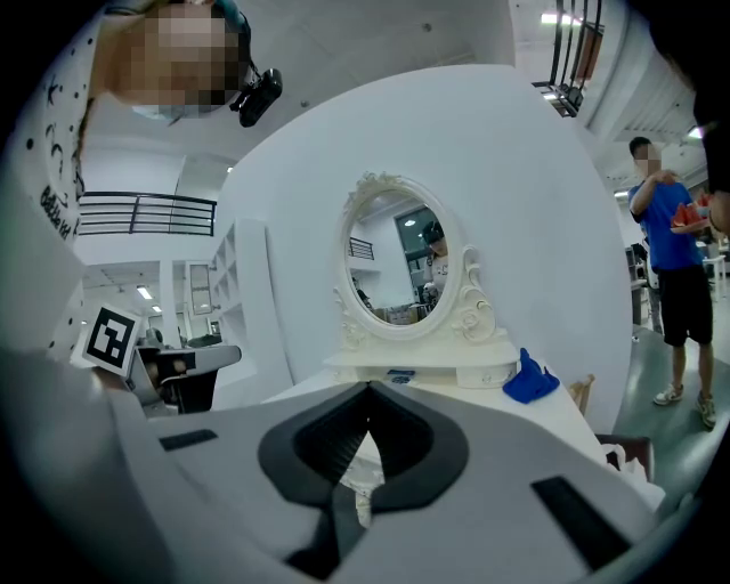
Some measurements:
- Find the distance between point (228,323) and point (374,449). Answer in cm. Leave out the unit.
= 181.9
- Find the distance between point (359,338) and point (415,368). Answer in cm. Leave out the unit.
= 27.8
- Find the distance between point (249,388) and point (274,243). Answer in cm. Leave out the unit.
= 105.6
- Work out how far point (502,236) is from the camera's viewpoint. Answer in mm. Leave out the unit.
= 459
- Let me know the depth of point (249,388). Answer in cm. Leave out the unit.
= 94.3
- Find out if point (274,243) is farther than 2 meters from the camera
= No.
